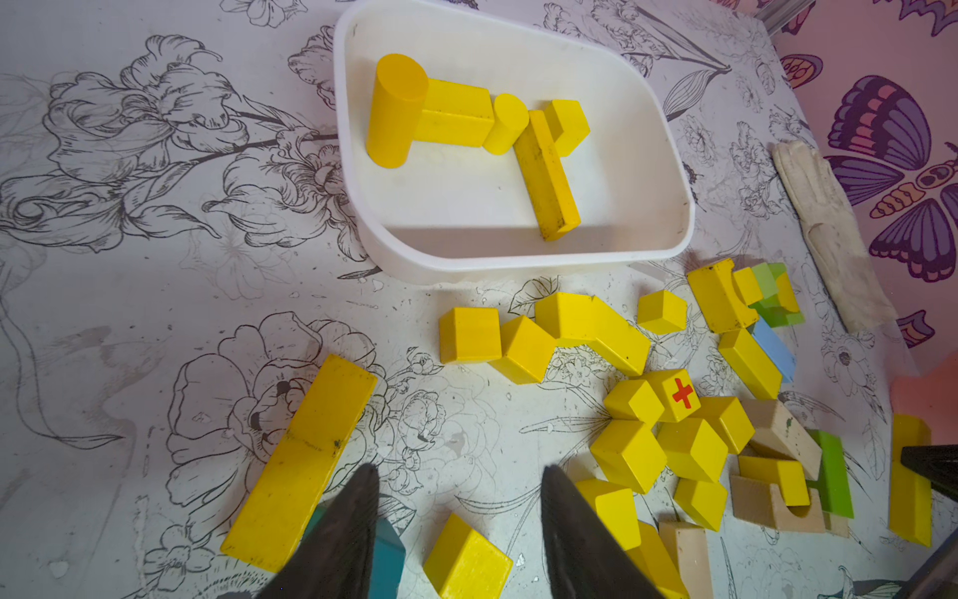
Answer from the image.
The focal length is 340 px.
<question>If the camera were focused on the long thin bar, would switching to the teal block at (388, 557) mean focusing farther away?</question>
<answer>no</answer>
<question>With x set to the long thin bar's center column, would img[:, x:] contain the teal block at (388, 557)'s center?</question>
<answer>no</answer>
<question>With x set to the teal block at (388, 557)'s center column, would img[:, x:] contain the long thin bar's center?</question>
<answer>yes</answer>
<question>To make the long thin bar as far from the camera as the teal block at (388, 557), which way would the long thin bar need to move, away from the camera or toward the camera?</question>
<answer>toward the camera</answer>
